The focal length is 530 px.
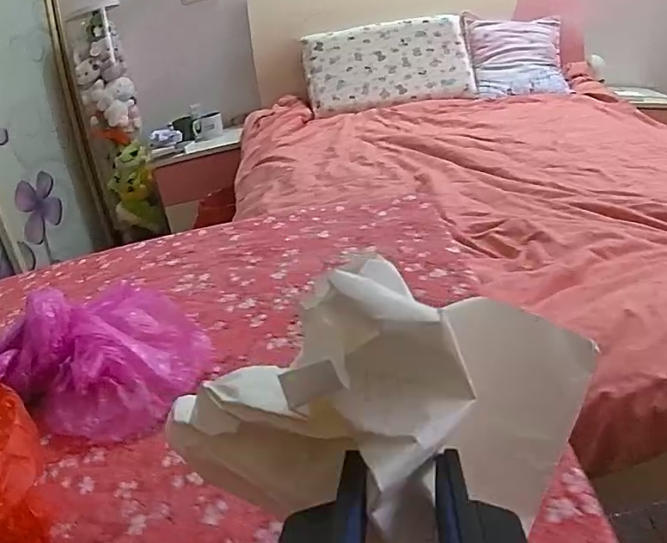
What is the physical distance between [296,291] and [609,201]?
93.7 cm

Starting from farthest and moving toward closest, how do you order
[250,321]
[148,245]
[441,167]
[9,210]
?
1. [9,210]
2. [441,167]
3. [148,245]
4. [250,321]

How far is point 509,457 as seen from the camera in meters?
0.12

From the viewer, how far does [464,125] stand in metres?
1.74

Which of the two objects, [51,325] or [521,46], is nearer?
[51,325]

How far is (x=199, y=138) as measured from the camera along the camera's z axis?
2.20m

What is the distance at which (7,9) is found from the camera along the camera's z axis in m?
1.62

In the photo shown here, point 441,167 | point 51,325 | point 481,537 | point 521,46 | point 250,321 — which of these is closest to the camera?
point 481,537

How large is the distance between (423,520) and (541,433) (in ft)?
0.14

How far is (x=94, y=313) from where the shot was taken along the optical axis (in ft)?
1.02

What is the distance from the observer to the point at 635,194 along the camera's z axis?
1.07 m

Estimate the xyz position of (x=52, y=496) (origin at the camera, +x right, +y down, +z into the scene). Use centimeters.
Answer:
(-14.8, 10.8, 22.7)

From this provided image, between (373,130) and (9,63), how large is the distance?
1454mm

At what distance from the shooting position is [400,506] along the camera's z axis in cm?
10.3

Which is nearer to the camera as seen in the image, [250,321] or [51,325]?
[51,325]

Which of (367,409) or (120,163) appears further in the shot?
(120,163)

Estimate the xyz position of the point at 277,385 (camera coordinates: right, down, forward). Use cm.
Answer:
(-1.3, 2.6, 11.9)

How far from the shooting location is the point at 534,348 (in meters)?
0.13

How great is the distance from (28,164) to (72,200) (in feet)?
1.23

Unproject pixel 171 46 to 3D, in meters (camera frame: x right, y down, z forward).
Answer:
(-0.754, -1.030, 2.187)

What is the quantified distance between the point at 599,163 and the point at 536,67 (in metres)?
0.98

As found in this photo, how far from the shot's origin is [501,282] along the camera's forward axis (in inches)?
30.88

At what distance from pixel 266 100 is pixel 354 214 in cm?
191.5
